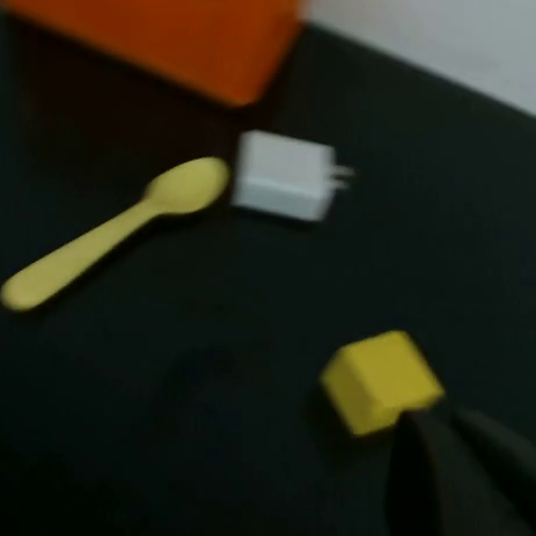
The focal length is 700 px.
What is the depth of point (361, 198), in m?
0.479
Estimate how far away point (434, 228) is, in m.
0.475
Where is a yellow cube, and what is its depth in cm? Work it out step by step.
Pixel: (377, 379)
Opposite edges: (334, 404), (422, 357)
Size in pixels = √((422 − 334)² + (404 − 357)²) = 100 px
True size ≈ 5.2 cm
Depth = focal length × true size / size in pixels = 700 × 5.2 / 100 = 36.4 cm
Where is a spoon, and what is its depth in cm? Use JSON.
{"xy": [192, 185], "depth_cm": 44.2}
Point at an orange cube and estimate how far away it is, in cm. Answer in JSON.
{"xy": [218, 37], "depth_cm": 46.8}
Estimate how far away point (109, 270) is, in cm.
40.8
